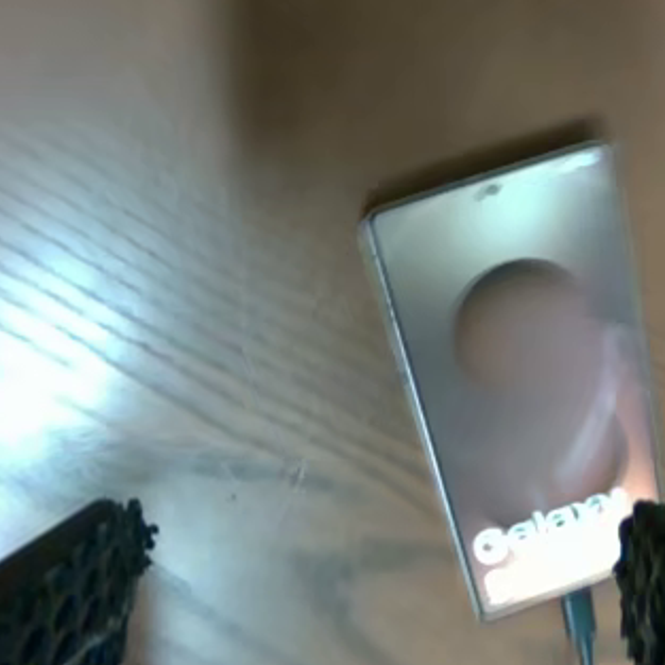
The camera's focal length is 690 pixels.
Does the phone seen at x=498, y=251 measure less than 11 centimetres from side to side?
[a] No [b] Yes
[b]

